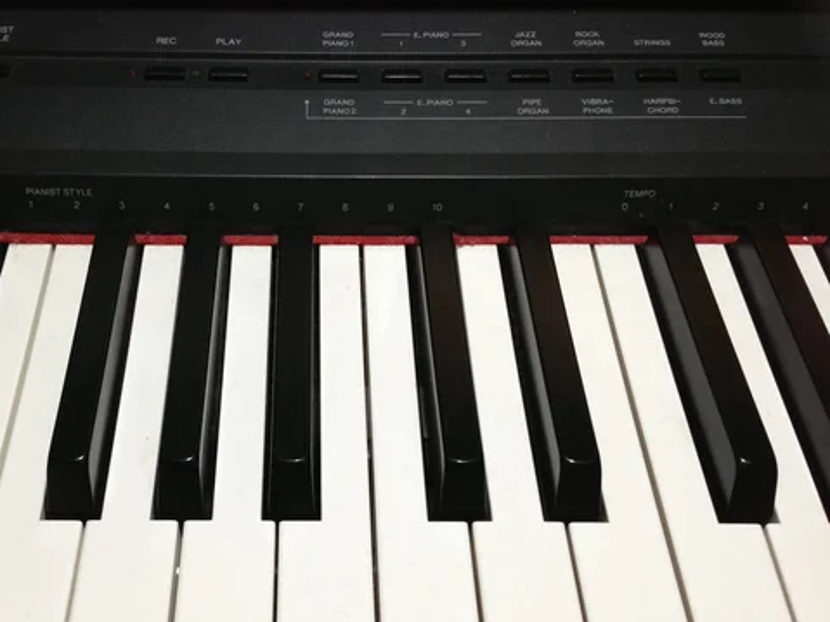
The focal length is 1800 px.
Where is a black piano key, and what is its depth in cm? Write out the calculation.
Position in the image: (709, 380)
Edges: (661, 231), (758, 522)
Apparent size = √((758 − 661)² + (522 − 231)²) = 307 px
Actual size ≈ 8.4 cm
Distance from the camera = focal length × actual size / apparent size = 1800 × 8.4 / 307 = 49.3 cm
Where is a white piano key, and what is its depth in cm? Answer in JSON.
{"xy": [520, 555], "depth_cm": 45.4}
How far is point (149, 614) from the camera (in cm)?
44.3
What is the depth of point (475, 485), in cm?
46.5
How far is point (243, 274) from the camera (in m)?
0.533
